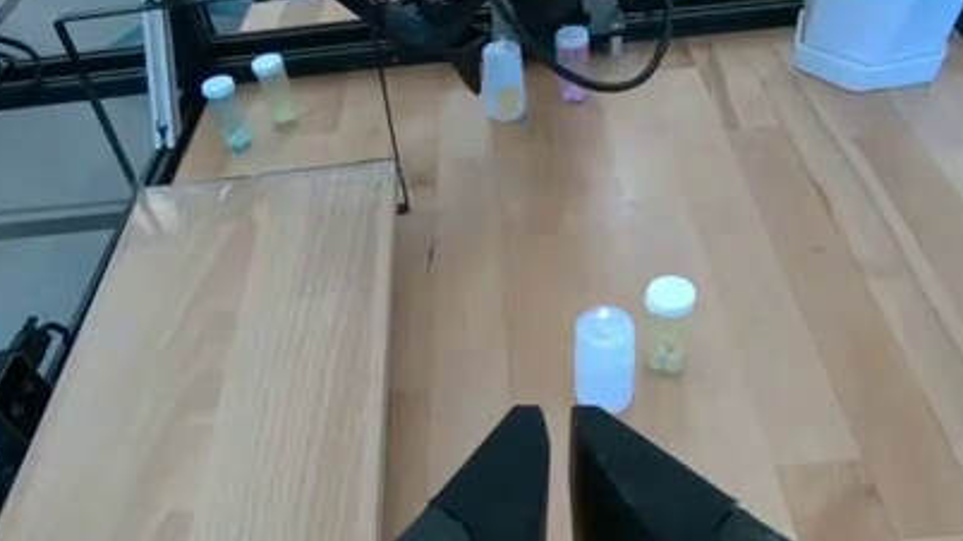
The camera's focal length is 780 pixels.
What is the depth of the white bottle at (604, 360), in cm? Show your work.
True span ≈ 3.2 cm
Endpoints: (576, 360), (636, 360)
Span in the image = 636 - 576 = 60 px
Depth = focal length · true span / span in the image = 780 · 3.2 / 60 = 41.6 cm
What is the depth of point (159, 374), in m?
0.450
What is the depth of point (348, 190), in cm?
55.6
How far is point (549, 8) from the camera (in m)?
0.555
